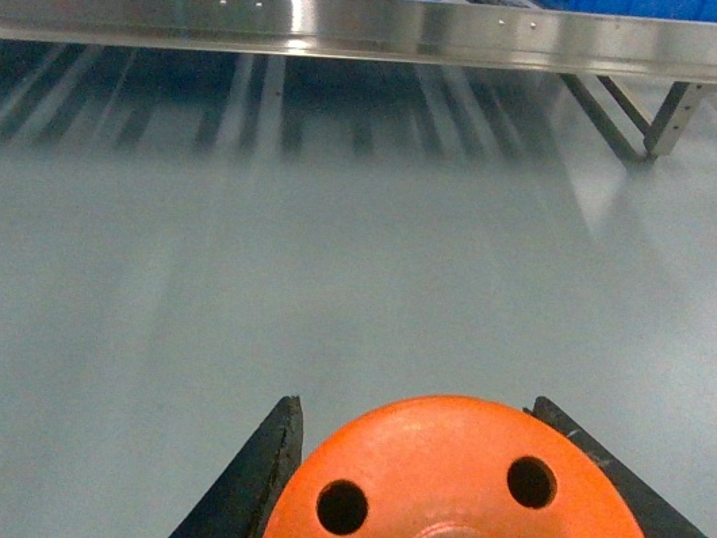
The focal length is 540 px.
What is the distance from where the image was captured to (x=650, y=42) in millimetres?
1023

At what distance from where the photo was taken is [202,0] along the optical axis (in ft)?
3.00

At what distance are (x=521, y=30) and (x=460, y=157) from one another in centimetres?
35.7

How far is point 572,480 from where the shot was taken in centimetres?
6.7

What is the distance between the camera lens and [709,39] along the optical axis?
3.374ft

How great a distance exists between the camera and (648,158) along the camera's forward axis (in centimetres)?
137.5

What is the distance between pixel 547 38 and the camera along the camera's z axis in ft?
3.29

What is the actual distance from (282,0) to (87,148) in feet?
1.92

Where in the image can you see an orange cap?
(457, 522)

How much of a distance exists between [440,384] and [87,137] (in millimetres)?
979

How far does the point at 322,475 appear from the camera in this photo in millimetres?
66

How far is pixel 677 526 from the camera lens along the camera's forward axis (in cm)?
7.1

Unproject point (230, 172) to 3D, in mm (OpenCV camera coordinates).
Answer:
(-276, -207, 1182)

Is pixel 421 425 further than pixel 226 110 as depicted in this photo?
No

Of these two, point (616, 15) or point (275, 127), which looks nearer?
point (616, 15)

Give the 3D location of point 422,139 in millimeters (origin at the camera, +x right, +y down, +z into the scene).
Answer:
(157, -315, 1348)

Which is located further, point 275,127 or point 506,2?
point 275,127

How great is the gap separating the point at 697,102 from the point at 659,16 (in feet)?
1.10
